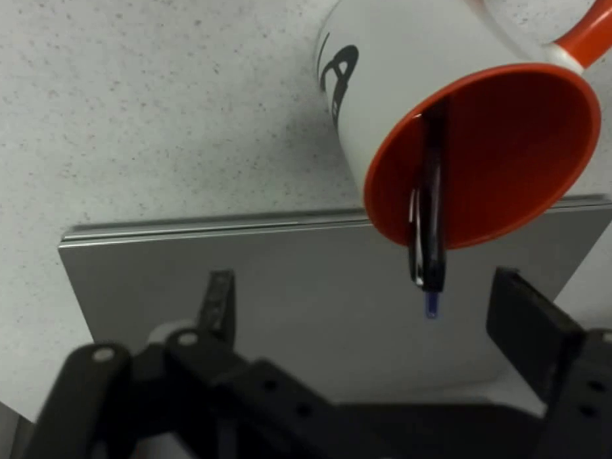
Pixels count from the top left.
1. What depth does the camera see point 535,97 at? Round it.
8 in.
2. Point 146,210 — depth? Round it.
11 in.
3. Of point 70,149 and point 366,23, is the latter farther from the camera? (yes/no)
No.
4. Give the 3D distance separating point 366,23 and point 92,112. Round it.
5 in.
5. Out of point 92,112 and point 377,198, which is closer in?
Point 377,198.
